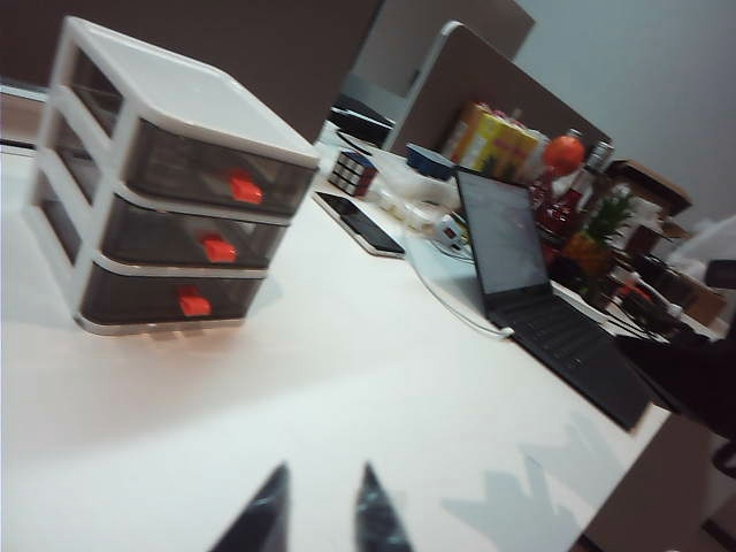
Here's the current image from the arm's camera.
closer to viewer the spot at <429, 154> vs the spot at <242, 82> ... the spot at <242, 82>
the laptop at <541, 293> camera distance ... 91 centimeters
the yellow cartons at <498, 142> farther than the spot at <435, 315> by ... 43 centimeters
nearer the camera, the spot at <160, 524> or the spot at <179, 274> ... the spot at <160, 524>
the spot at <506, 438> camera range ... 49 centimeters
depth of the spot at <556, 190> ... 105 centimeters
